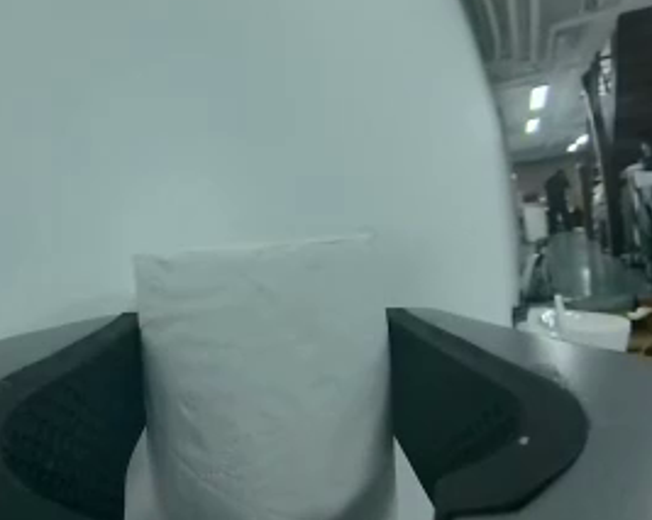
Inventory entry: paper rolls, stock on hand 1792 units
Q1. Where along the depth axis is the toilet paper roll at column 264, row 440, counting from the camera? Report lengths in mm.
A1. 89

Q2. At what distance from the camera does the spot at column 401, row 162 appear? Report lengths in mm.
A2. 353

Q3. More than 200 mm between the camera and the spot at column 72, row 277? True or false?
A3. False

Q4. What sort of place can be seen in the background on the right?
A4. It looks like a large indoor workspace with ceiling lights.

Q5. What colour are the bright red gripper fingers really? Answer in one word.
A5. Black

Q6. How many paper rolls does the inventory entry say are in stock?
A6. The entry lists 1792 units in stock.

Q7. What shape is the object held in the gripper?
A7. Roughly a cylinder

